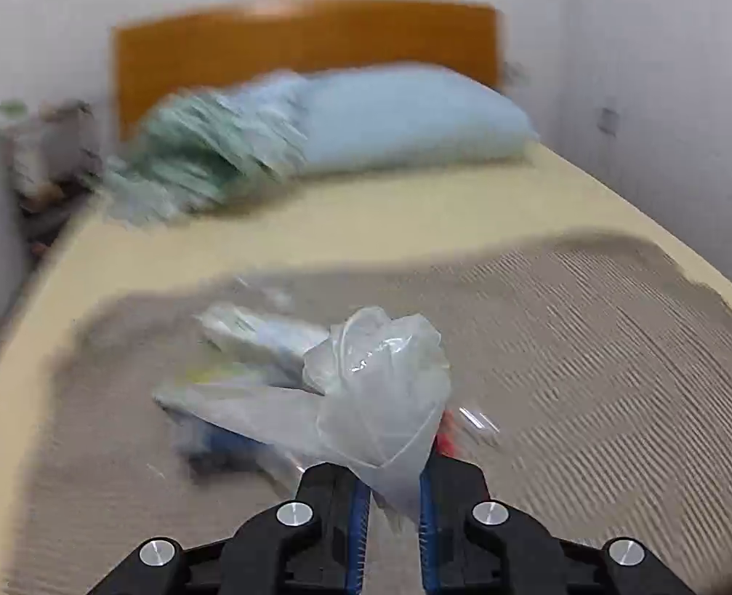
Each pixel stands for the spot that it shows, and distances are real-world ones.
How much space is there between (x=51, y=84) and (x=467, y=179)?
1748mm

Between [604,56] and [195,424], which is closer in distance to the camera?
[195,424]

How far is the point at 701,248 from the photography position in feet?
4.295

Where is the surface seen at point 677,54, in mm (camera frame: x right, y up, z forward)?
(1151, 942, 1203)

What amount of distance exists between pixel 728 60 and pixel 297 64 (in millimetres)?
1630

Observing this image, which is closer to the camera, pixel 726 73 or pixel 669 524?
pixel 669 524

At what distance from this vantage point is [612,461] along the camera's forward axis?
0.473 metres

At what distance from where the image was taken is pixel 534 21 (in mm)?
1786

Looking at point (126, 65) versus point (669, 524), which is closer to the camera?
point (669, 524)

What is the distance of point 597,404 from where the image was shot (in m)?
0.556

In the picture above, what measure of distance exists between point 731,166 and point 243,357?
62.32 inches

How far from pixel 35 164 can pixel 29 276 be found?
1.680 feet

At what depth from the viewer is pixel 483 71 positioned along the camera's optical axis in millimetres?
1808

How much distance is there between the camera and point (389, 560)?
37.7 centimetres

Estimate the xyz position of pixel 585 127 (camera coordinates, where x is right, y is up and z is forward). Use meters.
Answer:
(1.053, 0.841, 1.891)

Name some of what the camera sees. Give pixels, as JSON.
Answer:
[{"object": "crumpled translucent plastic bag", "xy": [376, 397]}]

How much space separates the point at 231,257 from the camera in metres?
0.925

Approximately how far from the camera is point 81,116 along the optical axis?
148.2cm
